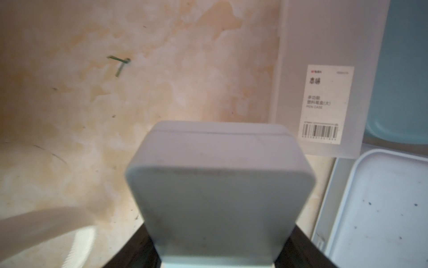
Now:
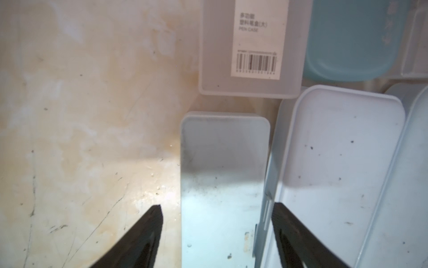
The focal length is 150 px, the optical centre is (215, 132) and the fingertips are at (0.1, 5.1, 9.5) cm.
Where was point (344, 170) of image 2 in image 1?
[405, 230]
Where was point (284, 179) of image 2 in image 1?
[339, 226]
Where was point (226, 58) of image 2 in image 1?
[294, 126]
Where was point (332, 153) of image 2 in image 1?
[392, 211]
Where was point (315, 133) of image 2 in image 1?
[375, 191]
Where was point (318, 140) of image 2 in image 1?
[377, 197]
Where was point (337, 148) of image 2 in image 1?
[398, 208]
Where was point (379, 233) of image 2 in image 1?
out of view
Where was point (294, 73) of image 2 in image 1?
[354, 139]
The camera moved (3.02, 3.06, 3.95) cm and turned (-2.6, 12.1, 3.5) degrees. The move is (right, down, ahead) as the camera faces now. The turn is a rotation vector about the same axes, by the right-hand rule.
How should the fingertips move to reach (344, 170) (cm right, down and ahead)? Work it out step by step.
In image 1: (405, 230)
Lens distortion: small, but non-square pixels can throw off triangulation
Depth by eye: about 11.1 cm
Right of the camera = (x - centre x) * depth / focal length = (344 - 215) * 11.1 / 150 = 9.5 cm
Down from the camera = (y - centre y) * depth / focal length = (170 - 132) * 11.1 / 150 = 2.8 cm
Offset = (right, down, depth) - fingertips = (9.5, 2.8, 11.1) - (0.1, 5.1, 9.5) = (9.4, -2.3, 1.6) cm
Would closing now pinch that exact spot? no
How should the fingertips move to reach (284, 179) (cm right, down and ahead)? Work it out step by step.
In image 1: (339, 226)
Lens distortion: small, but non-square pixels can throw off triangulation
Depth by eye: about 11.0 cm
Right of the camera: about 5.1 cm
Down from the camera: about 3.2 cm
Offset = (right, down, depth) - fingertips = (5.1, 3.2, 11.0) - (0.1, 5.1, 9.5) = (5.0, -1.9, 1.5) cm
Would closing now pinch that exact spot? no
